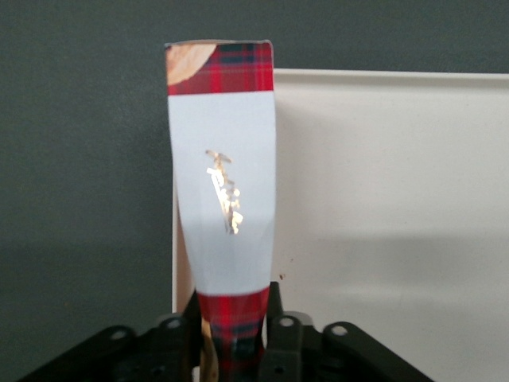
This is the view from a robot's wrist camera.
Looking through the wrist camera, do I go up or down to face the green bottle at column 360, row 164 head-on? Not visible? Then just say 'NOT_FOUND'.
NOT_FOUND

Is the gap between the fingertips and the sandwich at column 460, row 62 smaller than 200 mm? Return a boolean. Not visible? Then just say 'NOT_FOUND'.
NOT_FOUND

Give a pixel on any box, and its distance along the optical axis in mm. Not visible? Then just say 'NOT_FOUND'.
column 224, row 191, 104 mm

